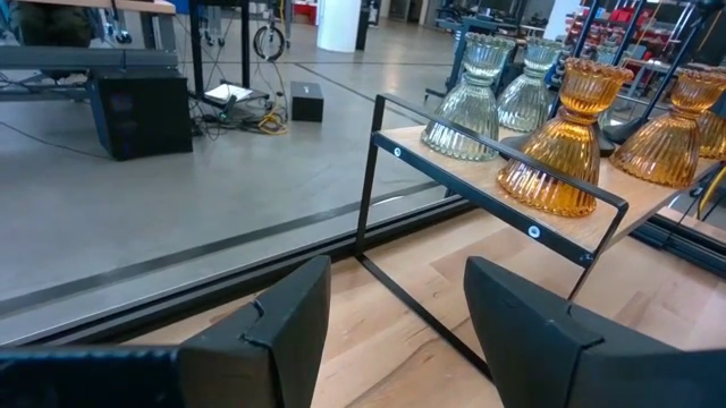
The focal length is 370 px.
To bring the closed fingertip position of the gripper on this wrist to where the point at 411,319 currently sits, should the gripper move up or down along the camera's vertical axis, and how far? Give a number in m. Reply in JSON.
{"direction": "down", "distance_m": 0.085}

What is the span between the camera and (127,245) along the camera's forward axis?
1570 mm

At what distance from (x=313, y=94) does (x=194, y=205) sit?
1.726 m

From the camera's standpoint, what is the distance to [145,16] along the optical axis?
2.394 meters

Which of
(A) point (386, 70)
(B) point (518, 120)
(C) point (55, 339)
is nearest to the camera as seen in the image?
(C) point (55, 339)

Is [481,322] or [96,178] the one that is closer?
[481,322]

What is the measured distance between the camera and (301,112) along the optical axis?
3.201 m

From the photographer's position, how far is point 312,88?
3.402 metres

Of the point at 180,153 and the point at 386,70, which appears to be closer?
the point at 180,153

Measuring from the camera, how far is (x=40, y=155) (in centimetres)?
207.1

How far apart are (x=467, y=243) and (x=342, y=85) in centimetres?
420.5

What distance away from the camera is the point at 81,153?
85.42 inches

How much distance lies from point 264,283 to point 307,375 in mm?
282

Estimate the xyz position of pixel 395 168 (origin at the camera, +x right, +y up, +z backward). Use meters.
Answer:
(0.209, 0.281, -2.655)

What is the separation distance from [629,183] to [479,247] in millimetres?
178

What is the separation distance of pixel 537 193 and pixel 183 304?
28.7 cm

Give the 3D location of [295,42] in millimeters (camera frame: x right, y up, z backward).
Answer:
(-1154, 2688, -5959)

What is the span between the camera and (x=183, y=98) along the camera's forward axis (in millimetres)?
2245

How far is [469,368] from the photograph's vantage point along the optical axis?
30.4 centimetres

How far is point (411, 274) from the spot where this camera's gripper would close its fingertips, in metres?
0.292

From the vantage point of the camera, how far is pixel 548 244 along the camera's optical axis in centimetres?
23.1

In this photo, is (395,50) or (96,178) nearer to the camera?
(96,178)

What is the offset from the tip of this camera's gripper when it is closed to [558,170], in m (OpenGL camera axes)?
(0.112, 0.042, -0.121)

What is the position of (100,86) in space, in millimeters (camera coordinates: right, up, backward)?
(-1425, 647, -1946)

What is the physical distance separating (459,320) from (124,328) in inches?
11.21

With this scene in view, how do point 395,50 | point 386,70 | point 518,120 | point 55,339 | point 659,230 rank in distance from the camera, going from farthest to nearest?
point 395,50, point 386,70, point 659,230, point 518,120, point 55,339

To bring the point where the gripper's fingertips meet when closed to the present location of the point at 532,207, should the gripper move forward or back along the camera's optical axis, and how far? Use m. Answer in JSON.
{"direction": "forward", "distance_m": 0.140}
